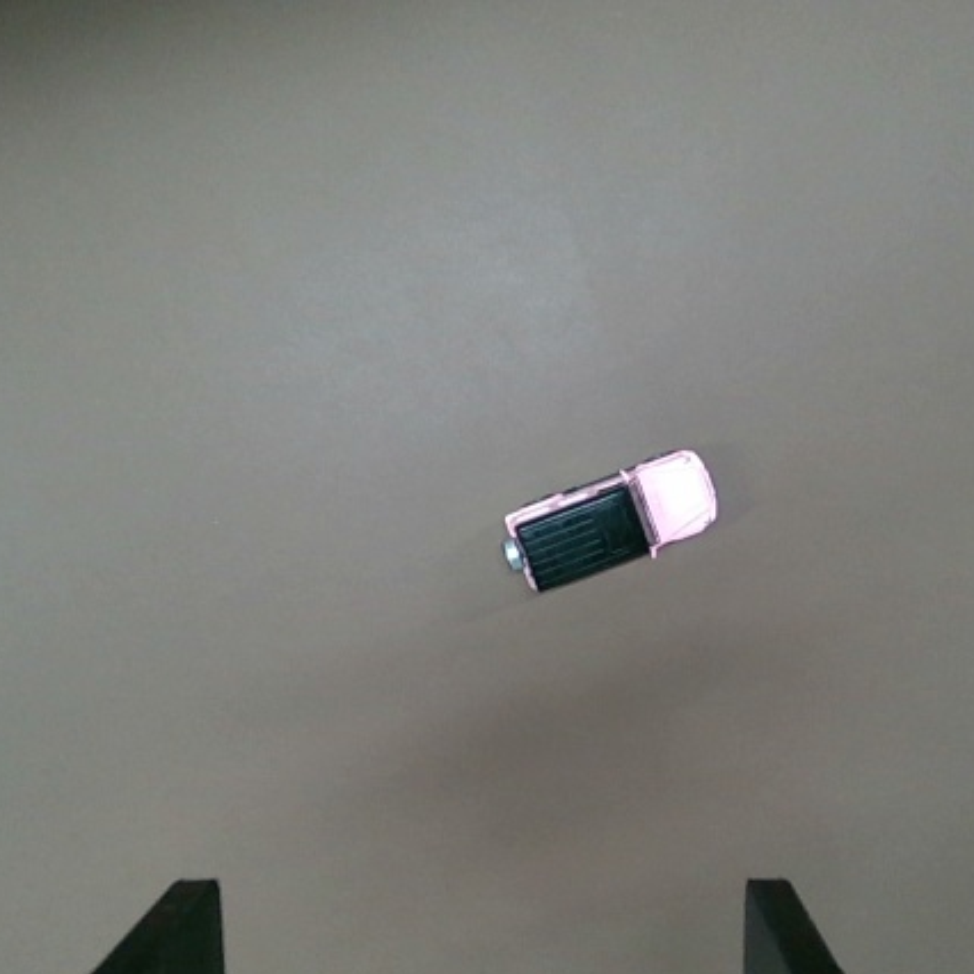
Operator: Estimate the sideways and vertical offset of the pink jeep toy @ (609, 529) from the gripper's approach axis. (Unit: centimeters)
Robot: right by 5.0 cm and up by 4.7 cm
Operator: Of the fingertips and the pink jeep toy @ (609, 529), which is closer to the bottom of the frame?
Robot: the fingertips
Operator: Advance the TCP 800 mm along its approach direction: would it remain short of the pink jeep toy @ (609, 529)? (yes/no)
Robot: no
